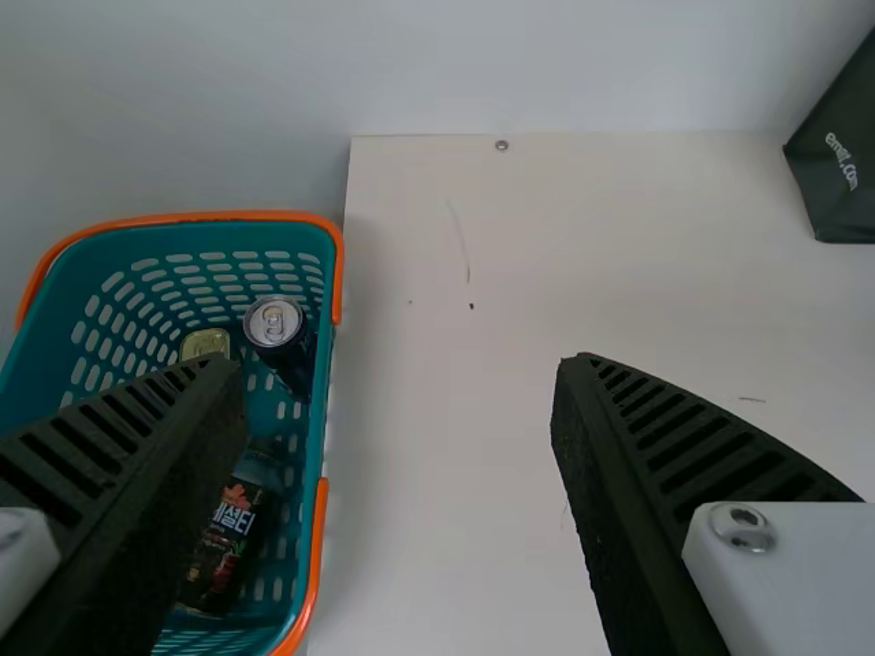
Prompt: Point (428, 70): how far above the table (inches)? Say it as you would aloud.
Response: Three inches

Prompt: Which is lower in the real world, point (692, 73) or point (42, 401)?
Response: Point (42, 401)

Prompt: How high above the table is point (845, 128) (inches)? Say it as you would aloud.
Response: Three inches

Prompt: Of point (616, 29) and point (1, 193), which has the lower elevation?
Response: Point (1, 193)

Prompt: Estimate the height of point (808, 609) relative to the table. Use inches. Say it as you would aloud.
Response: Fifteen inches

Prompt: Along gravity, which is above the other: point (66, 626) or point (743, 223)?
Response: Point (66, 626)

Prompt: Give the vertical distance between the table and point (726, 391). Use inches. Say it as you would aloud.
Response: Zero inches

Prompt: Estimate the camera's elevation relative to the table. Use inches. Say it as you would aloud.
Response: Seventeen inches

